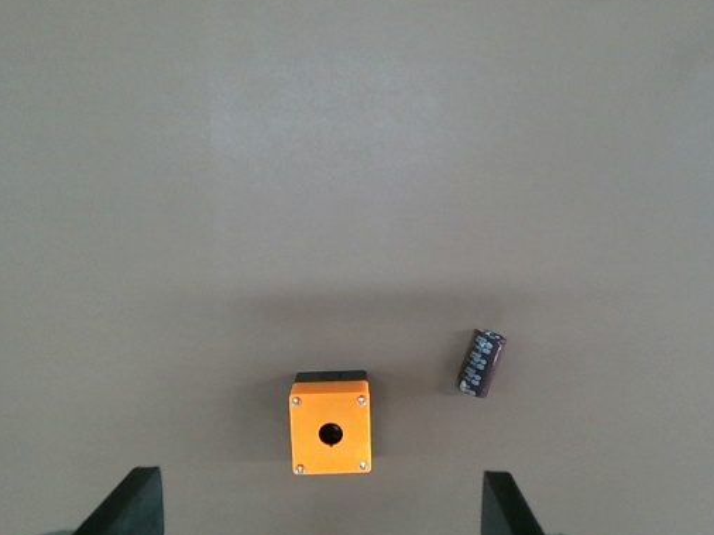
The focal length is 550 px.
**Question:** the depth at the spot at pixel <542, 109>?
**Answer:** 51.1cm

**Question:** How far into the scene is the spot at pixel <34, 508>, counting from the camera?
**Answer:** 56.1cm

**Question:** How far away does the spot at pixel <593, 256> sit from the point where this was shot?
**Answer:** 53.1cm

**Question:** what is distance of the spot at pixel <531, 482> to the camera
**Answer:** 56.5cm

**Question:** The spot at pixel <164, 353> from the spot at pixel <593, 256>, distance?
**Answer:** 43.3cm

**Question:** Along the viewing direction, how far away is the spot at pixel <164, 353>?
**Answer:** 53.9cm

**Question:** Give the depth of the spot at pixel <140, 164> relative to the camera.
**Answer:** 51.3cm

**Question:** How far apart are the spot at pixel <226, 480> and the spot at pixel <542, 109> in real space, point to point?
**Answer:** 48.3cm

